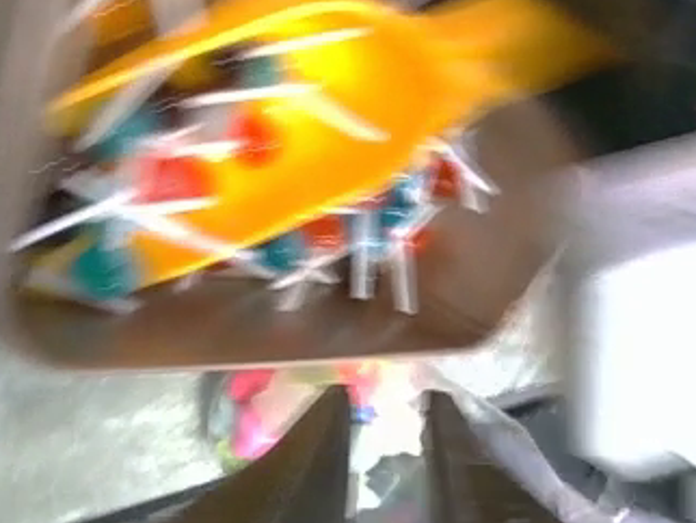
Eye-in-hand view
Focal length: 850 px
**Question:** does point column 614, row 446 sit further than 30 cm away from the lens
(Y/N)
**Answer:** N.

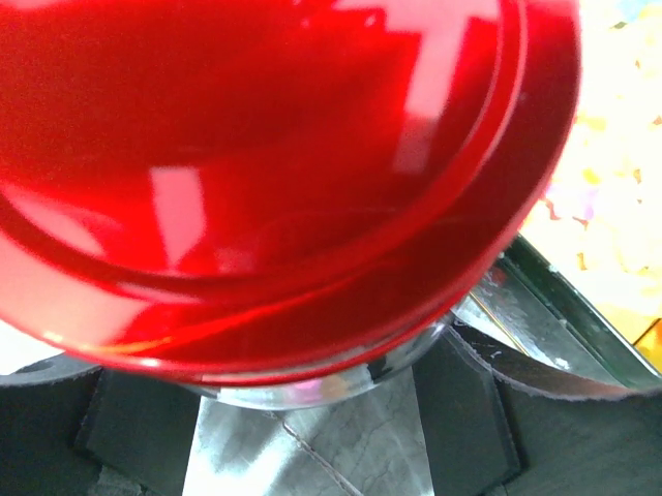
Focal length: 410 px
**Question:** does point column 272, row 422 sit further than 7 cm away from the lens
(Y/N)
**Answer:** Y.

